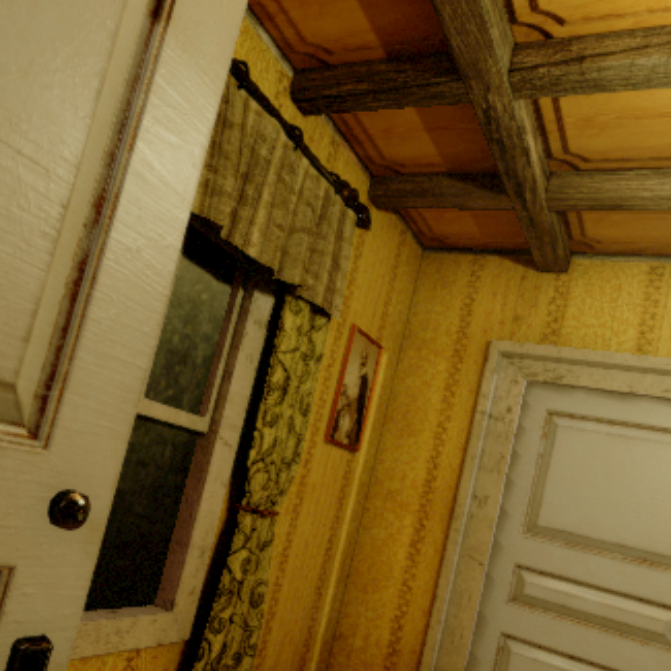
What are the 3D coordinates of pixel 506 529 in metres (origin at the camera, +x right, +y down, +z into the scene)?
(0.94, 1.09, 3.62)

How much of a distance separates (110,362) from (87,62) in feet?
1.25

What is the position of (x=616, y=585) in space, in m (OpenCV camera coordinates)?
(1.41, 1.28, 3.33)

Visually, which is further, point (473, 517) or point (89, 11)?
point (473, 517)

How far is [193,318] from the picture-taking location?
2524mm

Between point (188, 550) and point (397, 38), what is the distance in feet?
6.71

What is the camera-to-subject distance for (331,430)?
3.39 meters

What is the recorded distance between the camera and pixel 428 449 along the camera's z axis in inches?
153

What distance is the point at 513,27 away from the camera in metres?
2.34

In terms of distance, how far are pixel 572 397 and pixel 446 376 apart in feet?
2.31

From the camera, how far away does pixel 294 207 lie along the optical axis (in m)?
2.63

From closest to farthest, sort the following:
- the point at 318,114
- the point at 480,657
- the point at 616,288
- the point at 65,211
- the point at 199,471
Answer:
1. the point at 65,211
2. the point at 199,471
3. the point at 318,114
4. the point at 480,657
5. the point at 616,288

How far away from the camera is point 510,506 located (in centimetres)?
365

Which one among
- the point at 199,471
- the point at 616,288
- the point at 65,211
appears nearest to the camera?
the point at 65,211

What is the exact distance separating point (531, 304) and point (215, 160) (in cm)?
234

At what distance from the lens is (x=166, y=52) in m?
0.97

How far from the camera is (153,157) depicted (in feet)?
3.15

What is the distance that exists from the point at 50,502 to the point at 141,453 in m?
1.55

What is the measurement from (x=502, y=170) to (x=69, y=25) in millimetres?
2401

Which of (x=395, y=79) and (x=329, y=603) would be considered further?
(x=329, y=603)

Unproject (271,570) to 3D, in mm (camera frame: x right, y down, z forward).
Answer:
(-312, 1137, 3050)

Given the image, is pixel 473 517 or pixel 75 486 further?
pixel 473 517

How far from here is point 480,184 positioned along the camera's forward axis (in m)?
3.27
